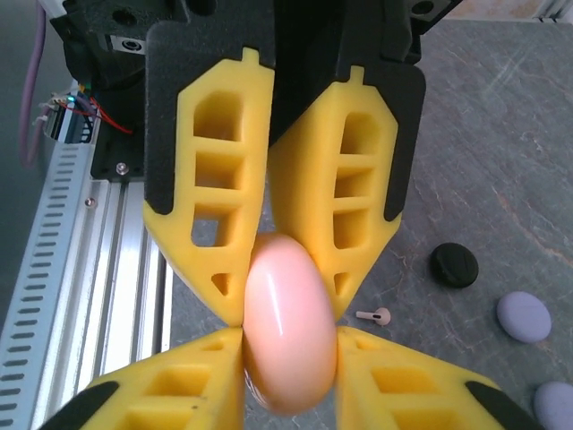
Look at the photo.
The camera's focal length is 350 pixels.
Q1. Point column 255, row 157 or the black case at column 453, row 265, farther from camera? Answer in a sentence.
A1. Of point column 255, row 157 and the black case at column 453, row 265, the one sitting further away is the black case at column 453, row 265.

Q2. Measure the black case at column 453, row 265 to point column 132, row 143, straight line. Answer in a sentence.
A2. In the real scene, the black case at column 453, row 265 and point column 132, row 143 are separated by 37.6 cm, point to point.

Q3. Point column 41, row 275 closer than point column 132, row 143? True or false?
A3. True.

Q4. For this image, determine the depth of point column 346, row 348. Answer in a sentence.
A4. Point column 346, row 348 is at a depth of 7.7 cm.

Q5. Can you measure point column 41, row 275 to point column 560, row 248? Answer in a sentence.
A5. The distance from point column 41, row 275 to point column 560, row 248 is 55.8 cm.

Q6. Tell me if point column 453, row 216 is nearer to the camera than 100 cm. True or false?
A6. True.

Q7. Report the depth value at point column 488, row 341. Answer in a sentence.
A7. From where the picture was taken, point column 488, row 341 is about 34.2 cm away.

